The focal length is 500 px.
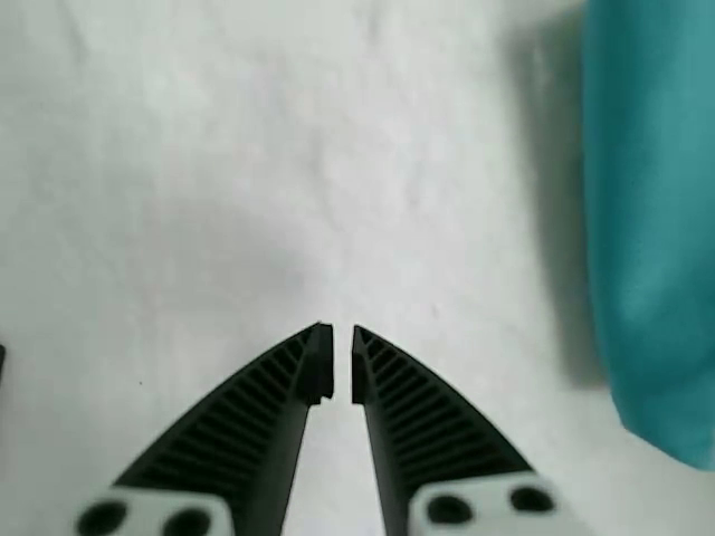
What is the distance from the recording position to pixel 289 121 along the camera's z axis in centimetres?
13.8

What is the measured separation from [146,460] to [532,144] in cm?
11.7

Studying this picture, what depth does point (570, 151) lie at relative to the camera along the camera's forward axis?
0.445ft

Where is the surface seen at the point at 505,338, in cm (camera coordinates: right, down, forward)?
(4.4, 2.1, 14.8)

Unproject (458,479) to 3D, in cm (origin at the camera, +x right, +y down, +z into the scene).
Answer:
(1.6, 3.4, 8.2)

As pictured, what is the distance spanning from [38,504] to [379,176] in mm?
159

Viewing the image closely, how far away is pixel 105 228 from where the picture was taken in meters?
0.148

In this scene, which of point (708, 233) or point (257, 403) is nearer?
point (257, 403)

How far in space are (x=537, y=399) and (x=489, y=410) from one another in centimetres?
1.4

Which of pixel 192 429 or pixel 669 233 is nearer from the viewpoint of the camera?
pixel 192 429

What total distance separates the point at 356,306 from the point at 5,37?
0.123 meters

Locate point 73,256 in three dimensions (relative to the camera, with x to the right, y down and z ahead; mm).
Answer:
(-84, -3, 151)

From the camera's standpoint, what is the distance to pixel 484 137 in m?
0.136

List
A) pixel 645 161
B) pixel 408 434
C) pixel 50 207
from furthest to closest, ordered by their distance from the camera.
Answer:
pixel 50 207 → pixel 645 161 → pixel 408 434

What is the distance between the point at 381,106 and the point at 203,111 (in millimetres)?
49

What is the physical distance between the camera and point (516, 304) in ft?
0.477

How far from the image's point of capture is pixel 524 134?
13.5cm

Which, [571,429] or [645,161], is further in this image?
[571,429]

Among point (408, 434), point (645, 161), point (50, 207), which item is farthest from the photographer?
point (50, 207)

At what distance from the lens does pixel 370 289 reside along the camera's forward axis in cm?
14.7

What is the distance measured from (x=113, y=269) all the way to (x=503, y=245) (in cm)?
11.4

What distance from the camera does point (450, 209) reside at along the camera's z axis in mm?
141

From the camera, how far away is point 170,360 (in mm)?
156
